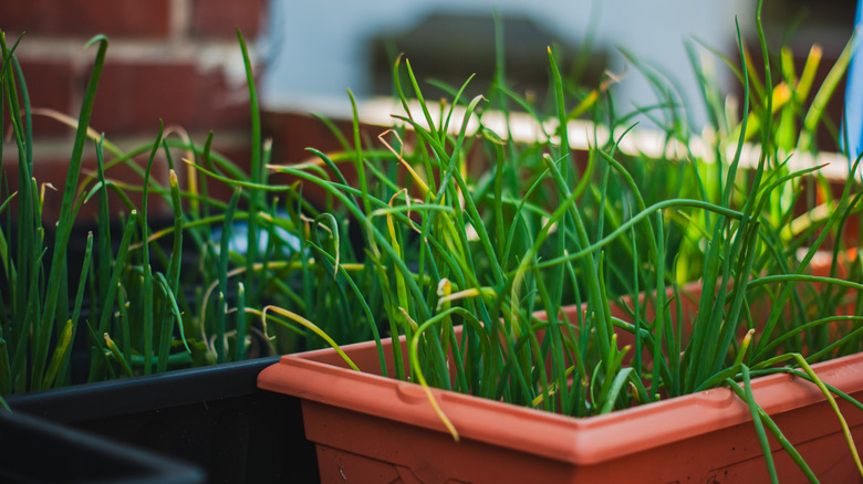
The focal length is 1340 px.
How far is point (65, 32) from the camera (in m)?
1.544
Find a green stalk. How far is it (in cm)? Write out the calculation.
Location: (66, 211)
Edge pixels: (37, 374), (100, 35)
Span in pixels = sqrt((100 - 37)^2 + (374 - 35)^2) = 345 px
Real span: about 22.5 cm
Depth = focal length * real span / span in pixels = 1340 * 22.5 / 345 = 87.4 cm
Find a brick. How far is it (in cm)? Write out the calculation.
Location: (166, 97)
Edge pixels: (82, 84), (246, 102)
Span in pixels = sqrt((246 - 82)^2 + (102 - 84)^2) = 165 px
Real span: about 20.7 cm
Depth = focal length * real span / span in pixels = 1340 * 20.7 / 165 = 168.1 cm
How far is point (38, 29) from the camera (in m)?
1.506
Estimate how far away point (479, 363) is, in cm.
89.9
